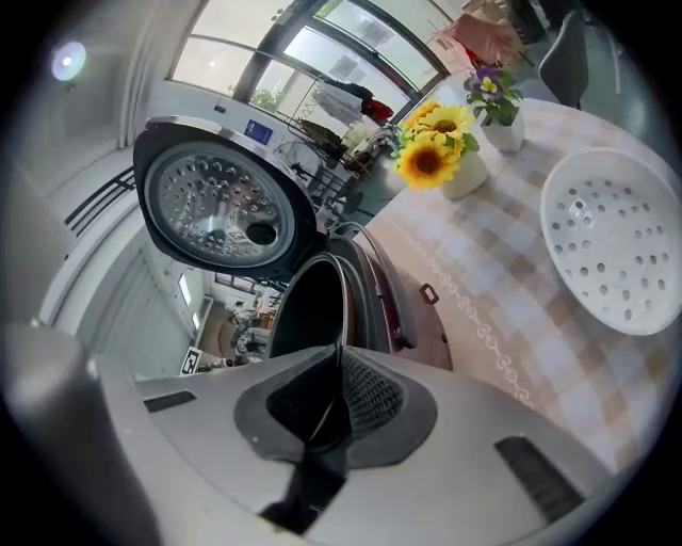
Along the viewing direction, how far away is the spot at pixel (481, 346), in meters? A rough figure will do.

Approx. 0.16 m

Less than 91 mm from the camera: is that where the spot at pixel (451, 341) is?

Nope

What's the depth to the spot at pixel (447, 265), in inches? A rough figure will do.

Approx. 10 in

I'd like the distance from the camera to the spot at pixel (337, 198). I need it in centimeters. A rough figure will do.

Approx. 163 cm

